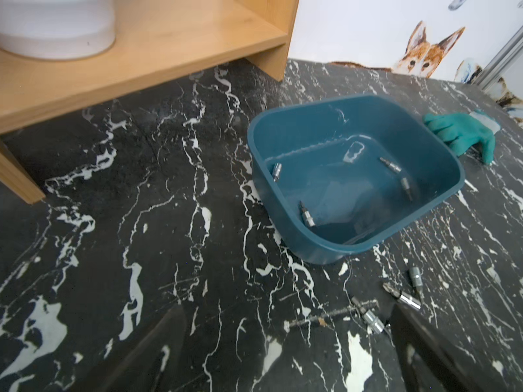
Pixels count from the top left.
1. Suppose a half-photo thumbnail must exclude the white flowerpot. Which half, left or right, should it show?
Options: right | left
right
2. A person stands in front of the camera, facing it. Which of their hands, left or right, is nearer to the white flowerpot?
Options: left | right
right
